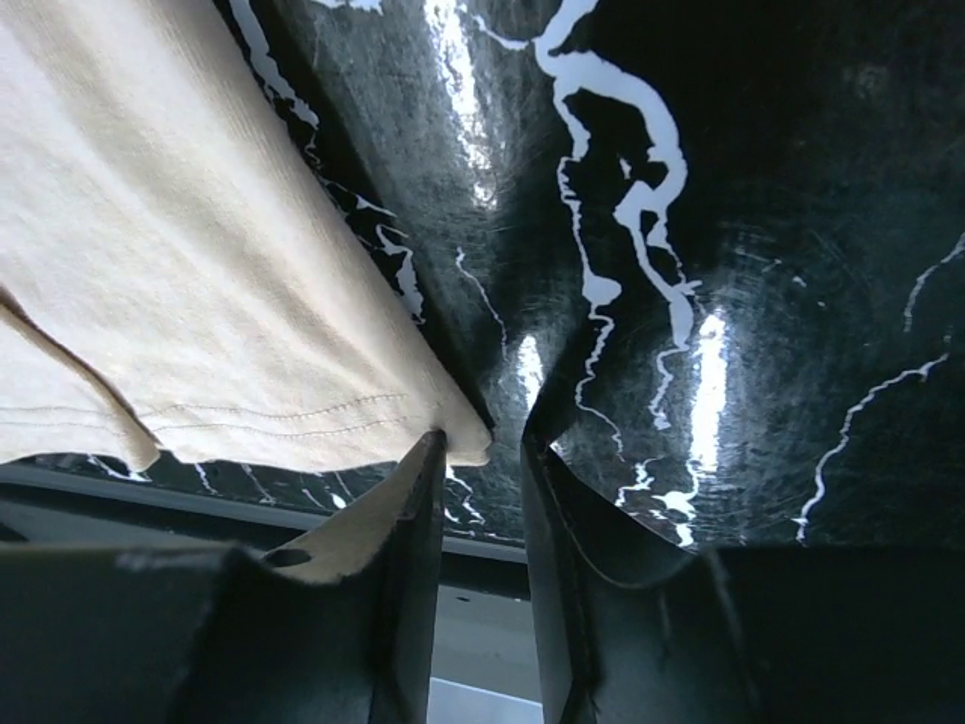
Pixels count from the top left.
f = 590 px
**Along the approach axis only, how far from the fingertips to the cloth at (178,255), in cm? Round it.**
2

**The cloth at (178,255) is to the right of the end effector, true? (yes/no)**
No.

